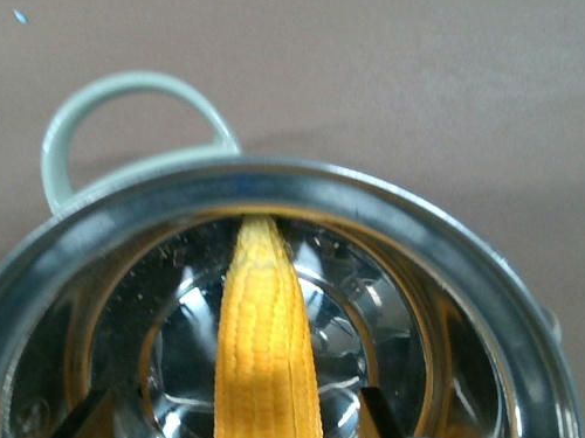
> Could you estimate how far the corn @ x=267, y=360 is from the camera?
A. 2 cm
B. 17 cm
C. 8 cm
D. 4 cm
B
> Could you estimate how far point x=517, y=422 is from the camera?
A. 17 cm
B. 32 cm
A
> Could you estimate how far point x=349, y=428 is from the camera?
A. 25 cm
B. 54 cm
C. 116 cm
A
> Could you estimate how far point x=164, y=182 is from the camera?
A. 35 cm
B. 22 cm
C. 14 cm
C
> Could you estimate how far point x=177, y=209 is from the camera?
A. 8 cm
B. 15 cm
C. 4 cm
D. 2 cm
B
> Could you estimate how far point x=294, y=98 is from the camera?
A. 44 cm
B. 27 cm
B
